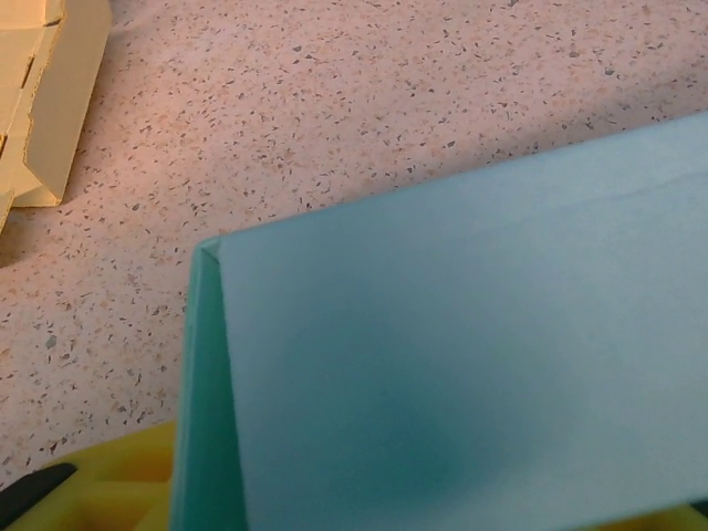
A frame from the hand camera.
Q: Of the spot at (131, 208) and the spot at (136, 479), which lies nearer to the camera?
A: The spot at (136, 479), by the look of it.
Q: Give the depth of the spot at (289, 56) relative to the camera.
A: 21.3 cm.
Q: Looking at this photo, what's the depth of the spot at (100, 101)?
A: Close to 21.7 cm.
